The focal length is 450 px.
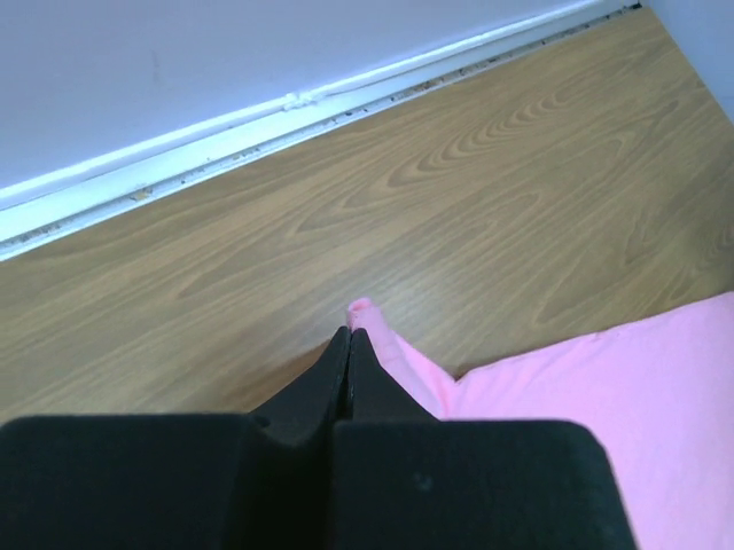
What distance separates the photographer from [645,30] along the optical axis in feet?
1.891

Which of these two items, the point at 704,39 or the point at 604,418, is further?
the point at 704,39

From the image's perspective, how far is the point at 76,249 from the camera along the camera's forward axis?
0.294 meters

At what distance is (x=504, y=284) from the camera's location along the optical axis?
396 mm

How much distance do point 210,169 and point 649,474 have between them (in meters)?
0.448

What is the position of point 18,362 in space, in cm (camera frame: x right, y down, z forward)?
(-21.2, 4.9, 26.7)

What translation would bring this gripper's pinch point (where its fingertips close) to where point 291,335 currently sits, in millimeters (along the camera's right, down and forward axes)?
(-51, 23, 175)

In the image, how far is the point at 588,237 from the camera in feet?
1.455

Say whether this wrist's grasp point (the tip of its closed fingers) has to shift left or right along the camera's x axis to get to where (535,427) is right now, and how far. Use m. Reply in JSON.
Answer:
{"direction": "right", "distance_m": 0.018}

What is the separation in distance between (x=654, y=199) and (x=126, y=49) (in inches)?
20.19

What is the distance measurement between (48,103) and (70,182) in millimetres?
67

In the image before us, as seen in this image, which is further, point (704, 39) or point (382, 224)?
point (704, 39)

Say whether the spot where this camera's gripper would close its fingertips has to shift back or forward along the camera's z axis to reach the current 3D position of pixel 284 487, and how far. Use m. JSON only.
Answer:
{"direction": "back", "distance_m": 0.099}

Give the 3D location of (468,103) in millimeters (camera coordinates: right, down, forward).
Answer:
(97, -175, 441)

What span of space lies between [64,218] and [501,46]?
1.487ft

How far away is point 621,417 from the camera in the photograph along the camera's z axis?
1.291 ft

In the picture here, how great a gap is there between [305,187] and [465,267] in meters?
0.150

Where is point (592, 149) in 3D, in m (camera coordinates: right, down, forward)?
(0.240, -0.142, 0.481)

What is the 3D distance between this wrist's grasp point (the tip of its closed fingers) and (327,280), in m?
0.197

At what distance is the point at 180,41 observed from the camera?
10.69 inches

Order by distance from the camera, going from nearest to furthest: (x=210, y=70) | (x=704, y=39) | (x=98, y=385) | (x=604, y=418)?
(x=98, y=385)
(x=210, y=70)
(x=604, y=418)
(x=704, y=39)

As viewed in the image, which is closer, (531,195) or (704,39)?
(531,195)

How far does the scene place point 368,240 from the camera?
14.37 inches

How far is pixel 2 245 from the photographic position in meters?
0.283

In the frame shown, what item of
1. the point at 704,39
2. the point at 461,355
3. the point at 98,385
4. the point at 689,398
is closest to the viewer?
the point at 98,385

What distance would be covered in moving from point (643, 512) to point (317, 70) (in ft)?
1.526

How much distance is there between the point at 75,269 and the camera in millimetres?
290
